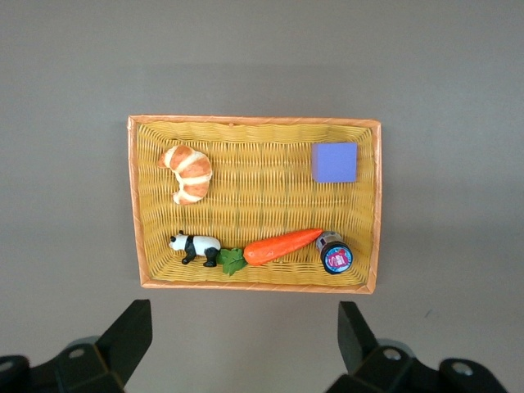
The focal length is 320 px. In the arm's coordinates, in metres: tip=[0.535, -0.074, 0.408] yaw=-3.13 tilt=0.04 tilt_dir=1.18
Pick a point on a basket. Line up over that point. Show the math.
Basket: pixel (264, 194)
Where the gripper would land: (262, 207)
Offset right in the image ≈ 0.005 m
Offset up in the image ≈ 0.023 m
Image right, in the arm's axes = (cos(yaw), sin(yaw)) = (cos(-3.13), sin(-3.13)) = (-1.000, -0.012)
Image up, in the arm's axes = (-sin(yaw), cos(yaw)) = (0.012, -1.000)
Move = offset right * image right + offset up * image up = 0.005 * (-1.000, -0.012) + 0.023 * (0.012, -1.000) = (-0.005, -0.023) m
Target = tip + move = (0.535, -0.074) + (-0.005, -0.023) = (0.530, -0.097) m
Length of the move = sqrt((-0.005)^2 + (-0.023)^2) = 0.024 m
Lined up before moving (within 0.02 m)? 0.024 >= 0.02, so no
